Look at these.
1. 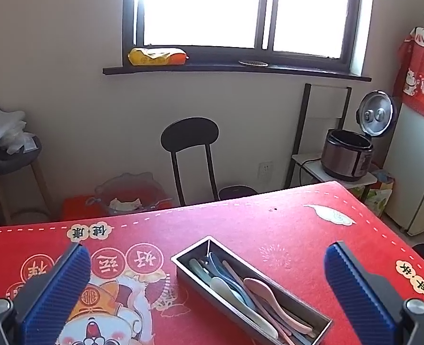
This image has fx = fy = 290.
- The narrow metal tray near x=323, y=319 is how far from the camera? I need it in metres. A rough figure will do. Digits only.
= 0.4
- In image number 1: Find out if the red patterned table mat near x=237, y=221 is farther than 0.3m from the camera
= Yes.
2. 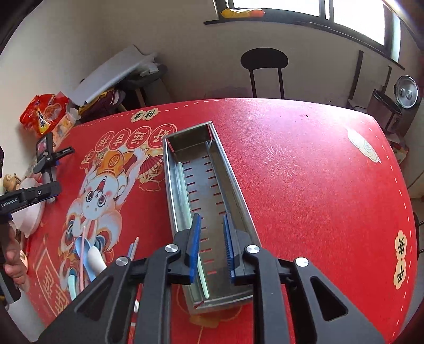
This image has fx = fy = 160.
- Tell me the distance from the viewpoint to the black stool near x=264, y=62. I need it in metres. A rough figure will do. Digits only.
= 0.6
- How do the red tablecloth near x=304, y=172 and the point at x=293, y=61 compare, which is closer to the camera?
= red tablecloth near x=304, y=172
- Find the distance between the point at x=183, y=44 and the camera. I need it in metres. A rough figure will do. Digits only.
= 0.8
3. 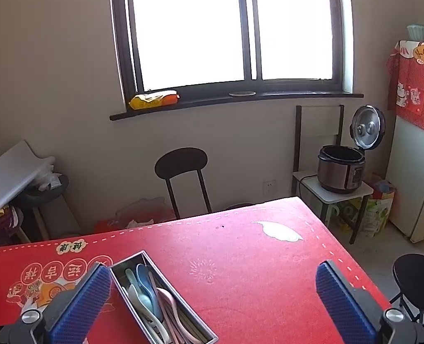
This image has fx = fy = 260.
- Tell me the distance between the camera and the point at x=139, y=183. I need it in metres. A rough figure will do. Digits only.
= 1.4
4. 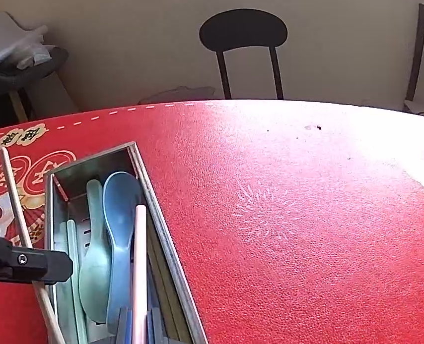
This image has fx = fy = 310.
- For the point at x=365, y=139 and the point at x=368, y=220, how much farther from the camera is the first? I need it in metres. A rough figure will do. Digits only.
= 0.1
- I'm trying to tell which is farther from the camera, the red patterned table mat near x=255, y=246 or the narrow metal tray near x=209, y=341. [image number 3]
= red patterned table mat
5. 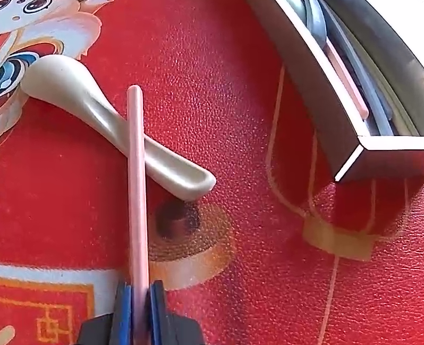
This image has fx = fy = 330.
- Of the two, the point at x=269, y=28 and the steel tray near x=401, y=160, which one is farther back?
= point at x=269, y=28
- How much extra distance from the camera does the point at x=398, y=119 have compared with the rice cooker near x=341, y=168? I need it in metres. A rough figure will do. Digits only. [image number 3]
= 0.2
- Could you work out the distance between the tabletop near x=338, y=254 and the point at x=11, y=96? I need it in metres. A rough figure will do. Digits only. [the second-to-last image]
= 1.1
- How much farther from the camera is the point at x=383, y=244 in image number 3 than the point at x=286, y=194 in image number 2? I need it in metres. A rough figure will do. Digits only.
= 1.2
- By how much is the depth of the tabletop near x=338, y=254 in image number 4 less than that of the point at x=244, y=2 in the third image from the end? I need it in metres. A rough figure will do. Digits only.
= 1.0
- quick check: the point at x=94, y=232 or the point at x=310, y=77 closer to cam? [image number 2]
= point at x=94, y=232
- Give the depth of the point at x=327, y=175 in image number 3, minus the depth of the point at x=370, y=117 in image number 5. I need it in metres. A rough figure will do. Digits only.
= 1.1
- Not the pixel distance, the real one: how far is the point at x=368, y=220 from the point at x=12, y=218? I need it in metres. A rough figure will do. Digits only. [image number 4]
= 0.4
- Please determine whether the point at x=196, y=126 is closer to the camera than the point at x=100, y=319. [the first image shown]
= No.
